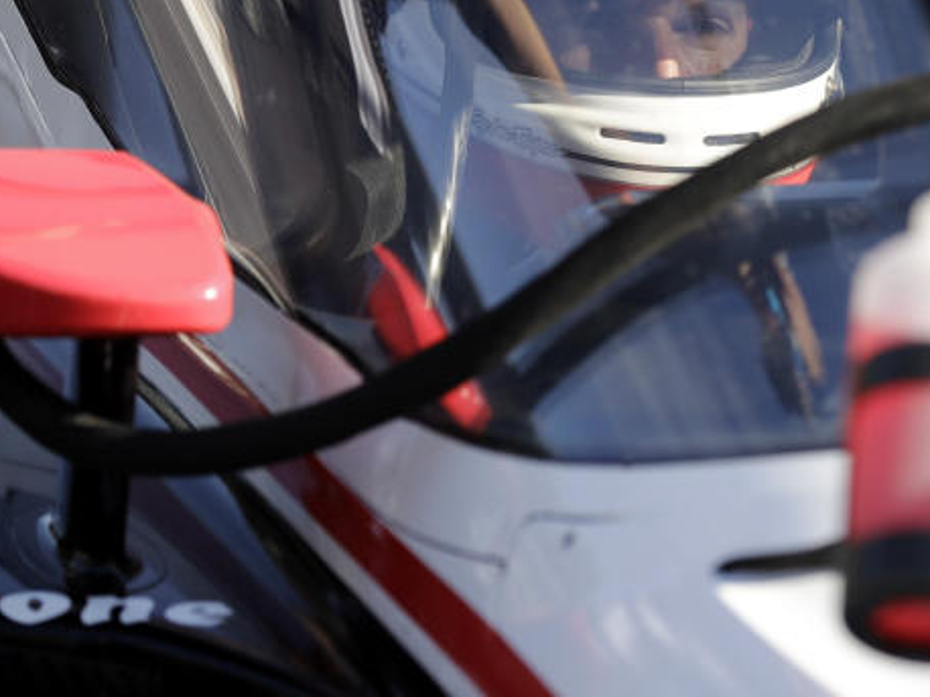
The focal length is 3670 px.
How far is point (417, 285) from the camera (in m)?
2.444
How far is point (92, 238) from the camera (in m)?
2.330
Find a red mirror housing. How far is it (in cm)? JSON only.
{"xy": [7, 240], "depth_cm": 232.3}
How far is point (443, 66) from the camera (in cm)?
248.9
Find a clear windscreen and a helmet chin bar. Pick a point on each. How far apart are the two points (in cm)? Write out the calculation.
Clear windscreen: pixel (654, 57), depth ≈ 249.5 cm
Helmet chin bar: pixel (640, 122), depth ≈ 249.0 cm
Difference in the image plane ≈ 4.5 cm
Depth difference = 249.5 - 249.0 = 0.5 cm
Straight-line distance = √(difference in the image plane² + depth difference²) = √(4.5² + 0.5²) = 4.5 cm
